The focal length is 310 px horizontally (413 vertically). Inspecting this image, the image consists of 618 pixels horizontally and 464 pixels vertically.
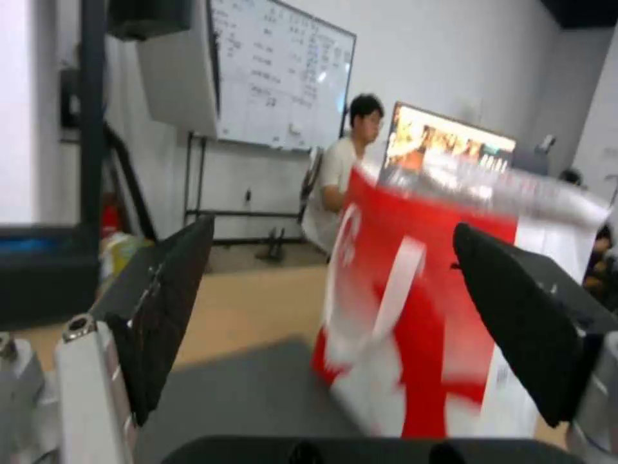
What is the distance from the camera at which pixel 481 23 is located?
426.5 cm

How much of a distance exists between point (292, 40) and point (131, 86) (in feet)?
4.71

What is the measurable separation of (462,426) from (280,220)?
10.488 feet

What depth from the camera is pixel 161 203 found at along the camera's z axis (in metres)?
2.78

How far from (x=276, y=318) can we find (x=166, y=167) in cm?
243.0

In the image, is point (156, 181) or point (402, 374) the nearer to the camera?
point (402, 374)

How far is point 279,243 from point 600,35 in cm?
503.0

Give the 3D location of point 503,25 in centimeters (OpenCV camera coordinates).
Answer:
(283.2, -225.4, 450.8)

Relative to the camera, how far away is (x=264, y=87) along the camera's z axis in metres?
2.94

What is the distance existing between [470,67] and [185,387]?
4.98 metres

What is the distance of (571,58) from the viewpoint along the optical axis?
4.71 m

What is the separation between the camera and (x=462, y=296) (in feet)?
1.07

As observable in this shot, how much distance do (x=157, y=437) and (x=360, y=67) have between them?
3519mm

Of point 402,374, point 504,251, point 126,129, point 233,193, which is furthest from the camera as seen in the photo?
point 233,193

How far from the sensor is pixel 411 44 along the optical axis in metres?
3.73

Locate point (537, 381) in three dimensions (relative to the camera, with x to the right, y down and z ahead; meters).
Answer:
(0.064, 0.031, 0.086)

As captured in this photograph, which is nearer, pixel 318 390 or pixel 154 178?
pixel 318 390

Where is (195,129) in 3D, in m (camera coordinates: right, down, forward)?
(-0.634, -0.433, 1.744)

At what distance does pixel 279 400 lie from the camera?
0.49 m

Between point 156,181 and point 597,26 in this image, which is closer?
point 156,181

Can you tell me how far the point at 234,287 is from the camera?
2.463 feet

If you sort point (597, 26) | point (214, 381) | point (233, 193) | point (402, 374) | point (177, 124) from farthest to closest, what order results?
point (597, 26)
point (233, 193)
point (177, 124)
point (214, 381)
point (402, 374)

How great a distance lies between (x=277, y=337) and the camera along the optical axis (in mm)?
623
